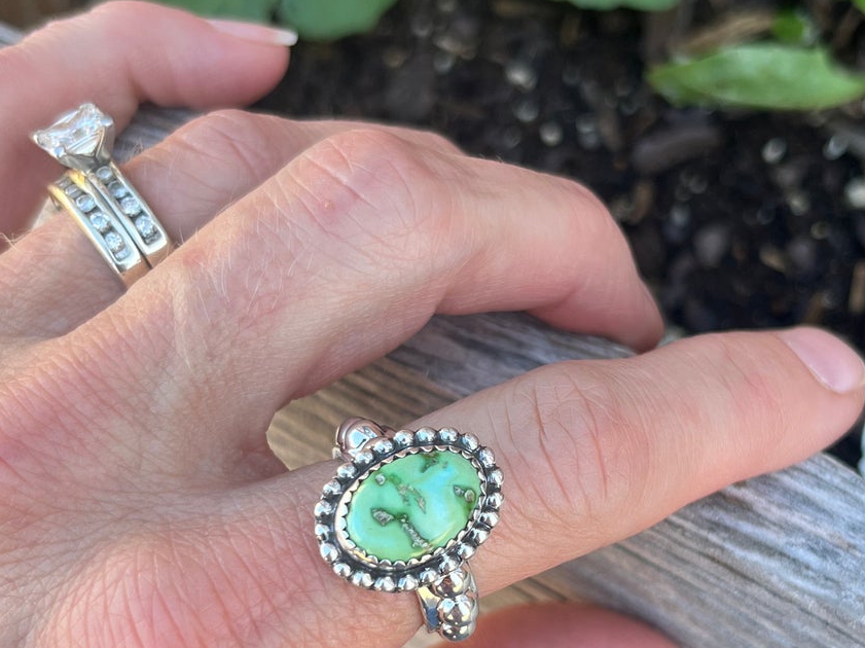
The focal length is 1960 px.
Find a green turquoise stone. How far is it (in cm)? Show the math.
Location: (410, 504)
Edges: (346, 538), (476, 472)
Apparent size = √((476 − 346)² + (538 − 472)²) = 146 px
True size ≈ 1.5 cm
Distance from the camera = focal length × true size ÷ apparent size = 1960 × 1.5 ÷ 146 = 20.1 cm
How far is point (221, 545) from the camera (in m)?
0.21
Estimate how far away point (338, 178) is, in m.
0.22
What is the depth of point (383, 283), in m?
0.21
